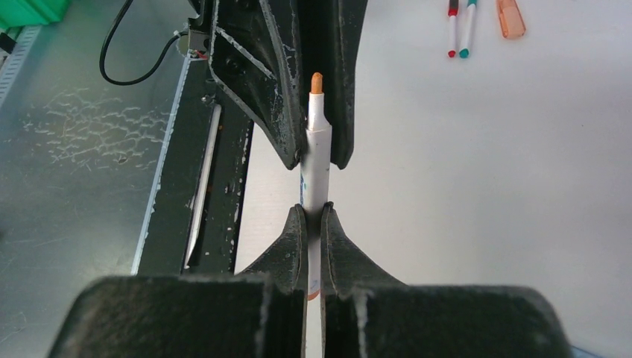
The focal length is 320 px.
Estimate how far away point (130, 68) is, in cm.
53.9
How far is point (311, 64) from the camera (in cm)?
14.2
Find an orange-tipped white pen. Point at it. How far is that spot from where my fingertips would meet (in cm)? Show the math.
Where the fingertips would meet: at (315, 215), depth ≈ 14.9 cm
Orange-tipped white pen: at (314, 160), depth ≈ 12.9 cm
Forward = object depth − fingertip depth = 12.9 − 14.9 = -2.0 cm
Right of the fingertips ≈ 0.0 cm
Down from the fingertips ≈ -2.4 cm
Distance = √(forward² + right² + down²) = √((-2.0)² + 0.0² + (-2.4)²) = 3.1 cm
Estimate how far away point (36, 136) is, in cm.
51.3
